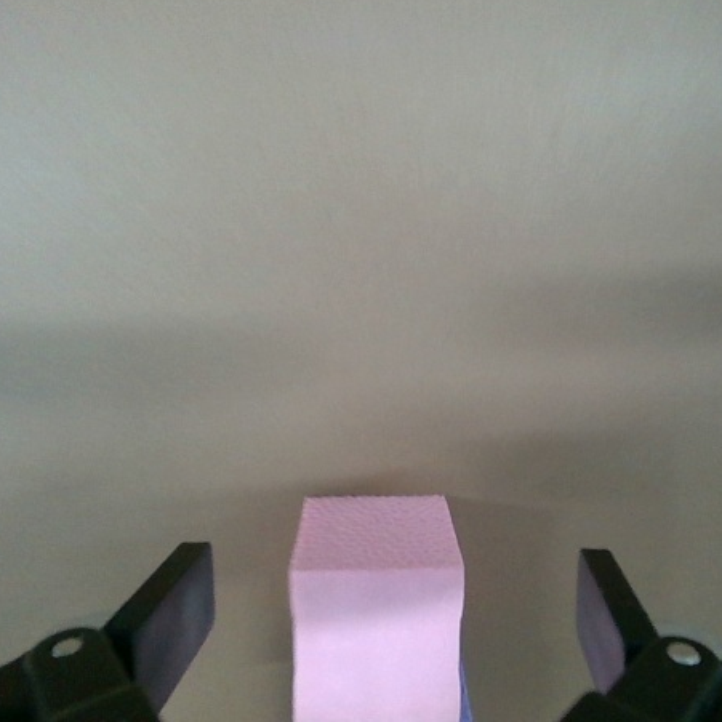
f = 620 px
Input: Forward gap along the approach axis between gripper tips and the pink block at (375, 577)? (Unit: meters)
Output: approx. 0.028 m
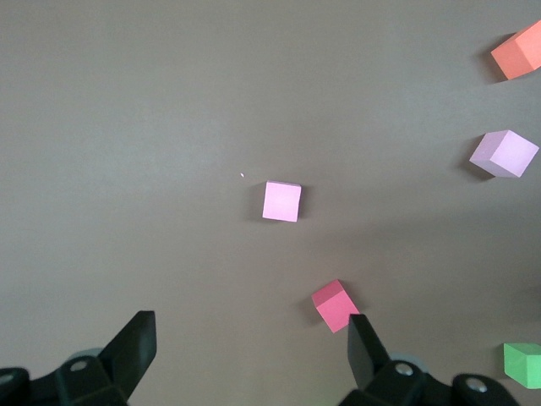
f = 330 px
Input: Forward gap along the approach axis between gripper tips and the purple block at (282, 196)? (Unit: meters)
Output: approx. 0.406 m
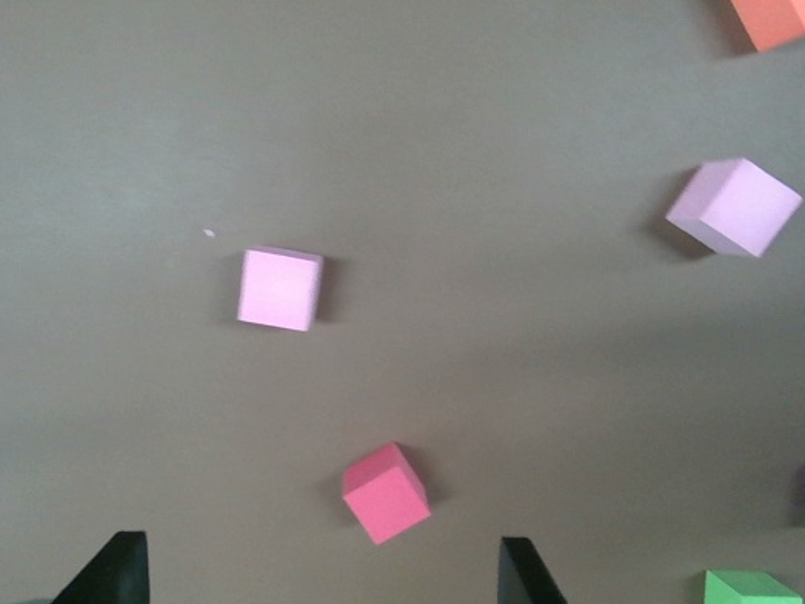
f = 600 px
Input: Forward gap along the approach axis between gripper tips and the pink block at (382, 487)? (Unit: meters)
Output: approx. 0.382 m
